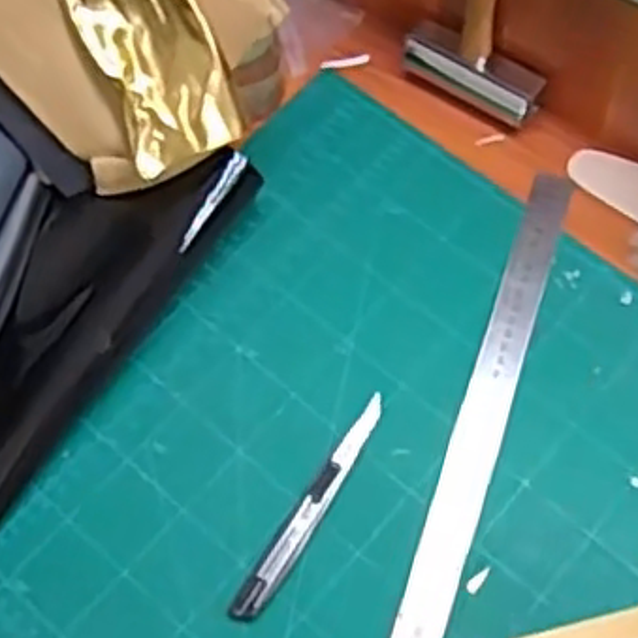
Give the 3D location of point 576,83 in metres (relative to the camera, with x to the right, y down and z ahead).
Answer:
(0.181, -0.165, 0.753)

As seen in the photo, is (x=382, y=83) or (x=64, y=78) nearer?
(x=64, y=78)

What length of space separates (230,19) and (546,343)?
0.28m

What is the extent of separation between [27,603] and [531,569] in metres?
0.30

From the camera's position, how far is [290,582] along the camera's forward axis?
0.65m

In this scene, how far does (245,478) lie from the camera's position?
68.4 centimetres

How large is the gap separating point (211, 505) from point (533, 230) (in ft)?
0.92

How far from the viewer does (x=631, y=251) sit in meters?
0.73

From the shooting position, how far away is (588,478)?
0.66 m

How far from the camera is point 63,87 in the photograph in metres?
0.68

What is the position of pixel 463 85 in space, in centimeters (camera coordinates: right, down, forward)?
(10.4, -16.7, 77.7)

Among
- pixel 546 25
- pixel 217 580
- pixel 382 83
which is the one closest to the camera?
pixel 217 580

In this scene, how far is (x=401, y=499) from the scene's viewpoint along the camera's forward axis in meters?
0.67

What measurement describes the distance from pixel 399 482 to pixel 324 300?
5.41 inches

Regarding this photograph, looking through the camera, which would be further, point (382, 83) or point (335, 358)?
point (382, 83)

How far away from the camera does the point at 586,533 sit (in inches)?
25.56

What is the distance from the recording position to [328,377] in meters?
0.70

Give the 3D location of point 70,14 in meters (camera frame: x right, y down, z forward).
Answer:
(-0.143, -0.177, 0.647)

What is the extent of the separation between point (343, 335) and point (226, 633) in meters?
0.20

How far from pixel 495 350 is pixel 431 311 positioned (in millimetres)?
51

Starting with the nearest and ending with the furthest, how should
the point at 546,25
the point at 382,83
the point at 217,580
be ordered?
1. the point at 217,580
2. the point at 546,25
3. the point at 382,83

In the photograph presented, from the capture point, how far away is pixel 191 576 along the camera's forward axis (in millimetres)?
661
